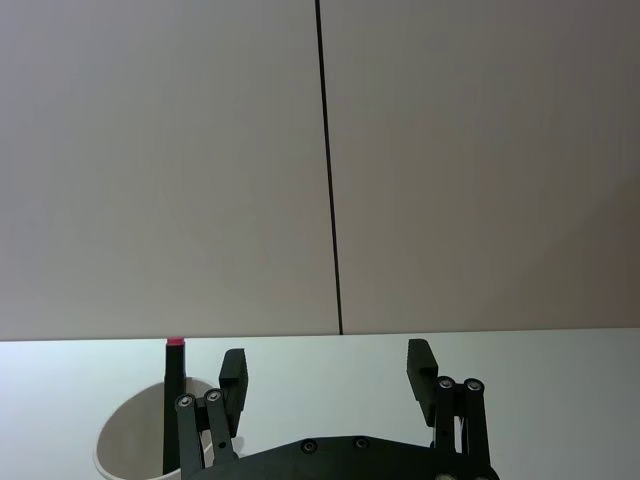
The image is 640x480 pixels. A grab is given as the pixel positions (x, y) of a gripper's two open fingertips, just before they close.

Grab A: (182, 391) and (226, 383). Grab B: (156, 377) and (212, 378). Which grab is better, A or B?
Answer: B

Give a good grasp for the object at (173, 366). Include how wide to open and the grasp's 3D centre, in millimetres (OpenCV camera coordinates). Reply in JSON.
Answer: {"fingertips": [[160, 383], [206, 377]], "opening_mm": 34, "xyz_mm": [-97, 102, 283]}

